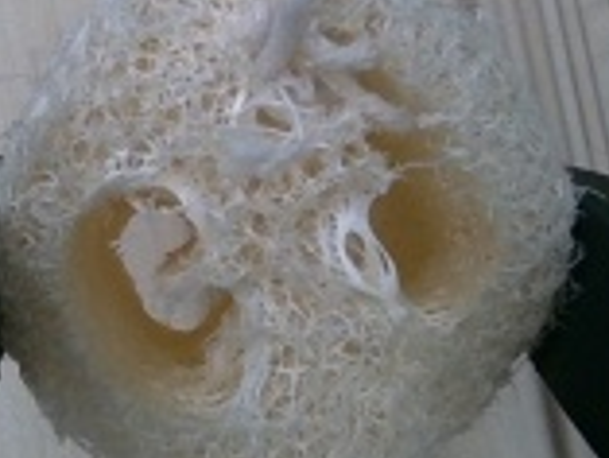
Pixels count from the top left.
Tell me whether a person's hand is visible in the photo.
No, none is visible.
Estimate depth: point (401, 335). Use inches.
Approx. 3.3 inches
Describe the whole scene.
A close-up view shows the end of a cream, fibrous loofah with large hollow openings and a loose mesh of strands. It is in front of a pale surface with grooves or lines, and part of a dark object shows at the right edge. The picture is somewhat blurry.
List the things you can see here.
A cream loofah sponge, a pale ridged surface and part of a dark object are in view.
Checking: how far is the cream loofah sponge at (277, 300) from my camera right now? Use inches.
Approx. 3.1 inches
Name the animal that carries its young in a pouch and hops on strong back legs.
A kangaroo carries its young in a pouch and hops on strong back legs.
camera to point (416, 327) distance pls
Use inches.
Approx. 3.3 inches
